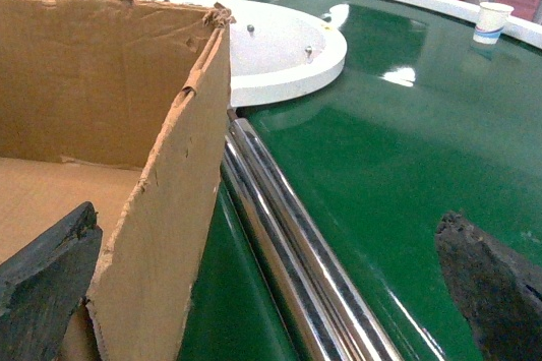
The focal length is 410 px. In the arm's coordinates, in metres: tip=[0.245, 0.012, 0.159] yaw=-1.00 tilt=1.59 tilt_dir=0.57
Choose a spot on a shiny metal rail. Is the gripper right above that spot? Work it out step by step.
Shiny metal rail: pixel (359, 335)
Spot straight below the gripper: below the picture
Offset right in the picture ≈ 0.097 m
Offset up in the picture ≈ 0.123 m
Picture right, in the arm's axes = (cos(yaw), sin(yaw)) = (cos(-1.00), sin(-1.00)) = (0.540, -0.841)
Picture up, in the arm's axes = (-sin(yaw), cos(yaw)) = (0.841, 0.540)
Move = offset right × picture right + offset up × picture up = 0.097 × (0.540, -0.841) + 0.123 × (0.841, 0.540) = (0.156, -0.015) m
Goal = tip + move = (0.245, 0.012) + (0.156, -0.015) = (0.401, -0.003) m
Length of the move = √(0.156² + (-0.015)²) = 0.157 m
Lined up (within 0.02 m)? 0.157 ≥ 0.02, so no
